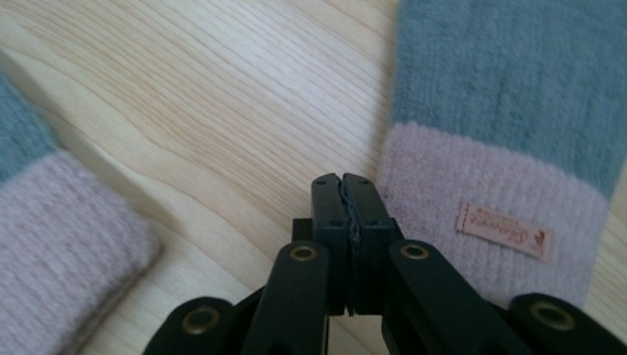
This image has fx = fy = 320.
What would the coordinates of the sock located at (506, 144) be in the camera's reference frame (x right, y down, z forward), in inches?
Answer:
(2.6, -0.4, 4.3)
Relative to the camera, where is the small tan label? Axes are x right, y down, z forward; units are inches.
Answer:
(2.1, 0.6, 4.0)
